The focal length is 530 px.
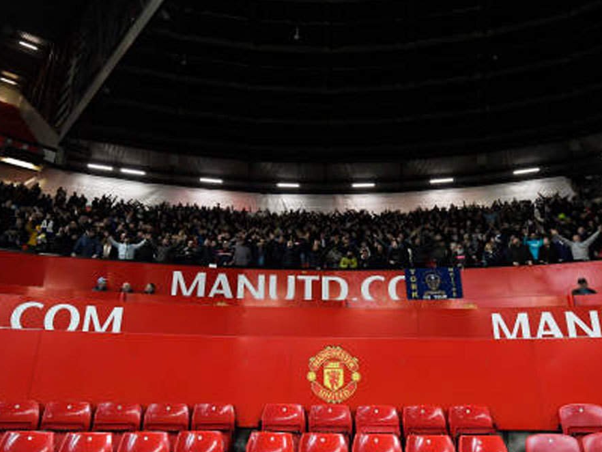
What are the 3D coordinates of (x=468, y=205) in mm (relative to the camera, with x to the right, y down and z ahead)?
(6556, -778, 20444)

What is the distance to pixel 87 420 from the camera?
564cm

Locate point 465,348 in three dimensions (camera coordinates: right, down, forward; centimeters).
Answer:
(204, 152, 645)

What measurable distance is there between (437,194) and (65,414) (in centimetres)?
1815

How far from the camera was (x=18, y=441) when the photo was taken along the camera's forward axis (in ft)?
15.8

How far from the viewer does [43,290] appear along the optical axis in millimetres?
10470

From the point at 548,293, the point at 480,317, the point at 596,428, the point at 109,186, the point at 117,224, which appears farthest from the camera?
the point at 109,186

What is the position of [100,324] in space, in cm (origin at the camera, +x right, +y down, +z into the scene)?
(-275, 136, 728)

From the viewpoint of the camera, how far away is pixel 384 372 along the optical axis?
21.3 feet

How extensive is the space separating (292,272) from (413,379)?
17.1 feet

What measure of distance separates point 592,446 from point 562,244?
7.21 meters

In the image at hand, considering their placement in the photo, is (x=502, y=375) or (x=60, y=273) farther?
(x=60, y=273)

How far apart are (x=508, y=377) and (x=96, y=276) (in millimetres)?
8546

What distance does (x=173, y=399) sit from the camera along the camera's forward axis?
6.33 metres

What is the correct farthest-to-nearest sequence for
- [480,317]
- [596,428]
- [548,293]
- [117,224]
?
[117,224]
[548,293]
[480,317]
[596,428]

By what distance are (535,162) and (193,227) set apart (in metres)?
13.1

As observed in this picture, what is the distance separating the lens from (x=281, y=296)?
36.3 ft

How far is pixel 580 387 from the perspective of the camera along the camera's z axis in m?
6.02

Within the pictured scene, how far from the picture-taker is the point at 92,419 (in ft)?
19.2

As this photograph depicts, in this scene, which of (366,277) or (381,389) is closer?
(381,389)

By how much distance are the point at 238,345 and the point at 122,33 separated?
214 inches

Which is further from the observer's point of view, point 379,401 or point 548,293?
point 548,293

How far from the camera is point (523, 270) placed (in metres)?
10.8
